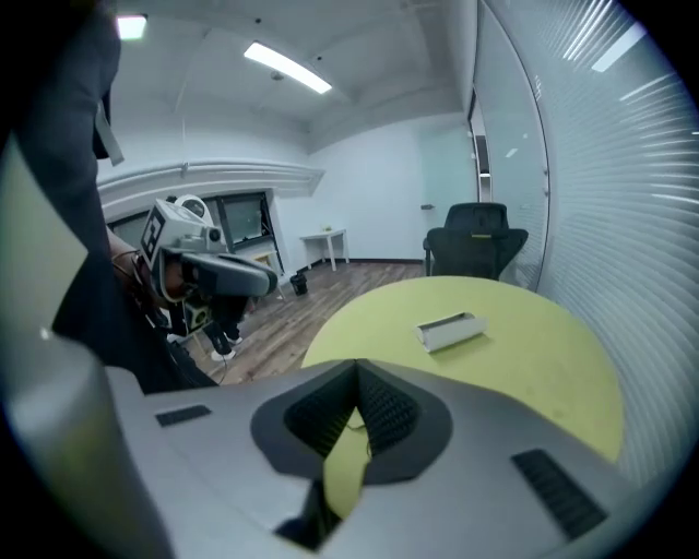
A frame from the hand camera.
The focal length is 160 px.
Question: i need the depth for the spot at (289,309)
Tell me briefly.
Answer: About 208 cm.

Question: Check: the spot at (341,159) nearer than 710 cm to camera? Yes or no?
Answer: yes

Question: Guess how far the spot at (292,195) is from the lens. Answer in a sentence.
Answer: I'd say 309 cm.

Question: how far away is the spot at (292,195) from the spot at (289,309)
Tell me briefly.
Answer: Approximately 238 cm.

